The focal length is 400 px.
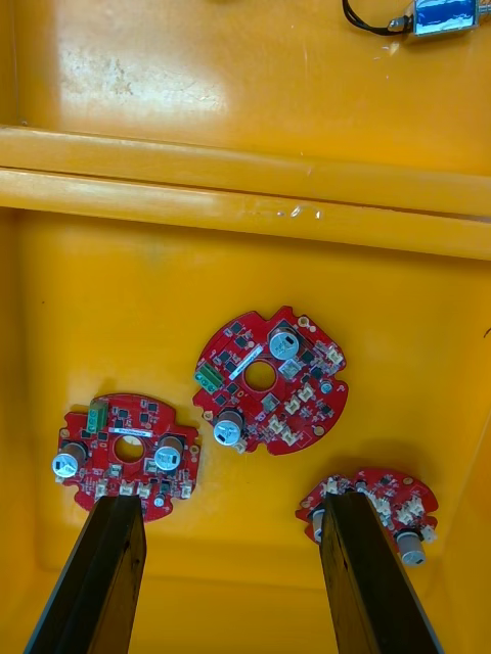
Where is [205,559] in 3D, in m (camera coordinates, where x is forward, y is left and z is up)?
(0.299, 0.023, -0.182)

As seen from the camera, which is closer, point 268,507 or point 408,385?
point 408,385

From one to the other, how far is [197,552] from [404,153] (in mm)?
300

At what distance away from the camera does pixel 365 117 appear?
0.208 meters

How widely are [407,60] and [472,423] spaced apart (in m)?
0.220

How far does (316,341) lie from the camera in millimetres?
235

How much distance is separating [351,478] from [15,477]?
220 millimetres

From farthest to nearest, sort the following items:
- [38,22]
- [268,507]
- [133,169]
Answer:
[268,507], [38,22], [133,169]

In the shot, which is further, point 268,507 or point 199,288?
point 268,507

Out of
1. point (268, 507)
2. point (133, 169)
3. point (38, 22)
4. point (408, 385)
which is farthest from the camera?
point (268, 507)

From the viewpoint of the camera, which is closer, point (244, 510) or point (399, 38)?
point (399, 38)

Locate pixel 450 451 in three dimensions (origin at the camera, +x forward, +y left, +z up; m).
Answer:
(0.269, -0.145, -0.091)

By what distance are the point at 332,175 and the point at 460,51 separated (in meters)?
0.116

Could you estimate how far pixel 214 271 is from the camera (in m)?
0.233

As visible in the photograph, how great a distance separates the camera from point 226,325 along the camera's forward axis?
0.241 meters

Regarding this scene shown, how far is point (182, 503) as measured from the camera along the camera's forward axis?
283mm

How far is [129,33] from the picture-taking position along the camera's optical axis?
19.8 cm

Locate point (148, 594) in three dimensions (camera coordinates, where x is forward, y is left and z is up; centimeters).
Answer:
(30.0, 6.6, -20.9)

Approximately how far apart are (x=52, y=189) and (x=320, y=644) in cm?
33.5

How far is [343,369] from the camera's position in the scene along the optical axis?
25.0 centimetres

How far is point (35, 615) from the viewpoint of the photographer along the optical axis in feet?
0.925

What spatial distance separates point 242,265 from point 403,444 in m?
0.161

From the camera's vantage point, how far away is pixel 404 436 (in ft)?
0.870
